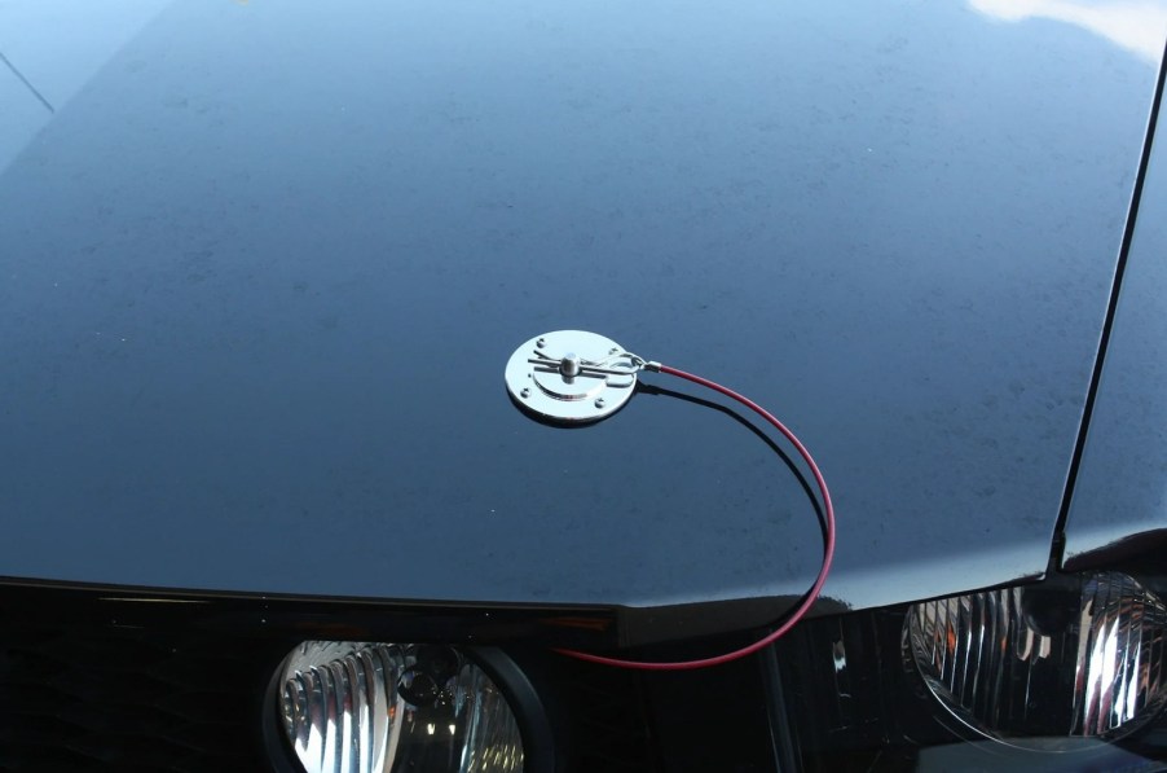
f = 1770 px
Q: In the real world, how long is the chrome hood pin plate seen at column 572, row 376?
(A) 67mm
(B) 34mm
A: A
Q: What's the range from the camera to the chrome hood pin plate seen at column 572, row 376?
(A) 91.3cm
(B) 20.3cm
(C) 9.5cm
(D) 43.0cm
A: A
